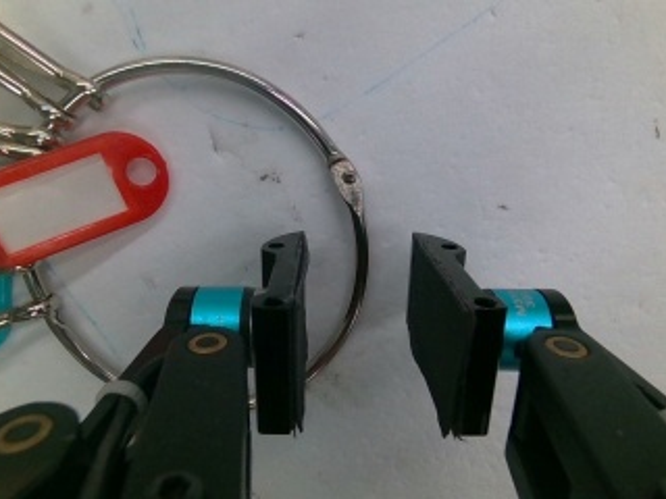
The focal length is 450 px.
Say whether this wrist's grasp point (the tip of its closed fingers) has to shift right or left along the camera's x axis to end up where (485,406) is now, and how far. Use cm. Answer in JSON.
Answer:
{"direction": "right", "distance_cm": 1.9}

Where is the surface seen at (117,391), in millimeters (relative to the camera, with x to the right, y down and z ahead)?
(-31, 21, 64)

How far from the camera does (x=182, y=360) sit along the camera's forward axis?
0.064 m

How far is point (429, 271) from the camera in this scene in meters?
0.083

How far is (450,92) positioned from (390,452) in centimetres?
9.4

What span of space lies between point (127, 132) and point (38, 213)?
0.027 metres

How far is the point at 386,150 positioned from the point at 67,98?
7.4 cm

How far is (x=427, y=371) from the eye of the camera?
3.34 inches

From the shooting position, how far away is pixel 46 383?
11.8 cm

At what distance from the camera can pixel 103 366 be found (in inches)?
4.59

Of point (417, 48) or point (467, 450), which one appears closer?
point (417, 48)

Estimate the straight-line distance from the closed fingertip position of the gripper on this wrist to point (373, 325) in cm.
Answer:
1.3

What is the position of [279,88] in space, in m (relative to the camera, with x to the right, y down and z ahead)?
(-0.012, -0.037, 0.104)

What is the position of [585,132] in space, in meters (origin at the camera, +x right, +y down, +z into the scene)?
(0.059, -0.027, 0.107)

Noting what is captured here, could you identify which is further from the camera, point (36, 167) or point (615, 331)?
point (615, 331)

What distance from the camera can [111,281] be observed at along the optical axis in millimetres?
112

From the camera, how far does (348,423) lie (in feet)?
0.397

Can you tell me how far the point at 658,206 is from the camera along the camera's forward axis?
4.34 inches

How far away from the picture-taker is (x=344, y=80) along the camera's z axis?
0.104 m

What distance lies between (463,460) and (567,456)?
7.5 cm

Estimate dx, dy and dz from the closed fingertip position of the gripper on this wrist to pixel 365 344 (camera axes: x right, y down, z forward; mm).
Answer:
(3, 17, 3)

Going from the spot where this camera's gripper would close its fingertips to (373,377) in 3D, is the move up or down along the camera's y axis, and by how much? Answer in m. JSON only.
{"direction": "down", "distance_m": 0.026}

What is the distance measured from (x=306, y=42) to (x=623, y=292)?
98 millimetres
